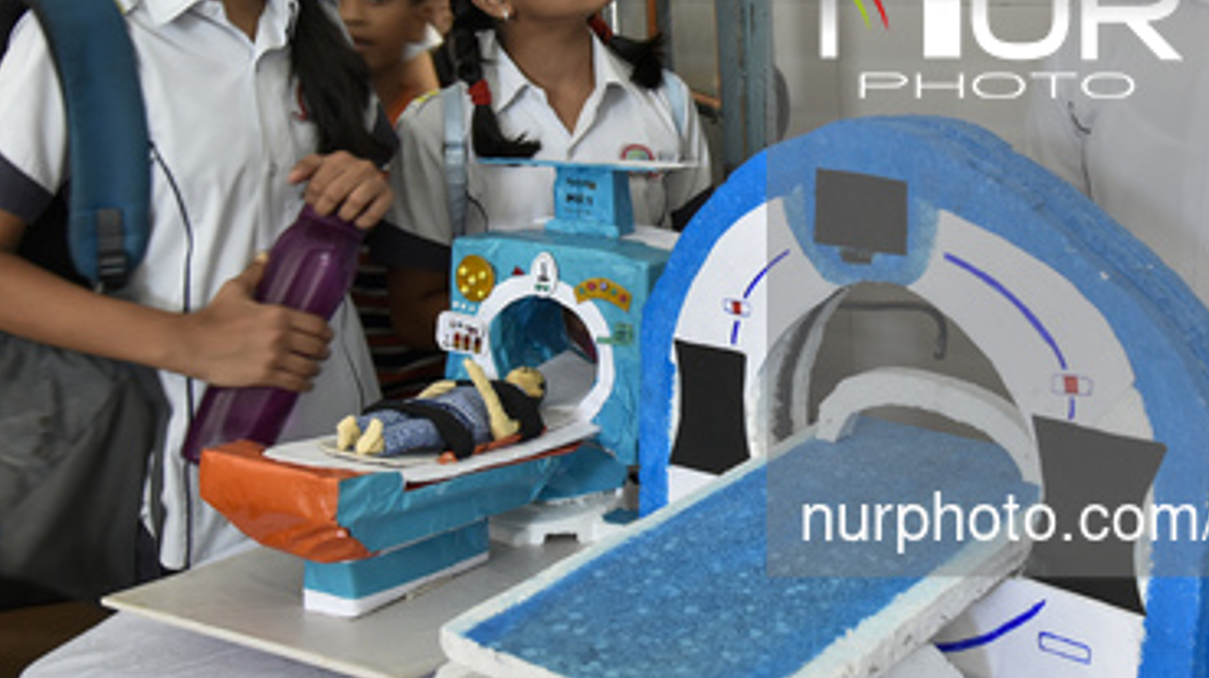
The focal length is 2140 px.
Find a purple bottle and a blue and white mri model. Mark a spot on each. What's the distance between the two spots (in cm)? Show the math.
Purple bottle: pixel (293, 286), depth ≈ 166.7 cm
Blue and white mri model: pixel (1066, 420), depth ≈ 124.9 cm
Offset across the image ≈ 55.2 cm
Depth offset = 166.7 - 124.9 = 41.8 cm
Distance = √(offset across the image² + depth offset²) = √(55.2² + 41.8²) = 69.2 cm
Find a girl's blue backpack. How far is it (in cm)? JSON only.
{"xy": [18, 397], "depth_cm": 169.3}
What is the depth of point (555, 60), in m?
2.091
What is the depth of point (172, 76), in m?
1.770
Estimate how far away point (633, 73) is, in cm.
212.2
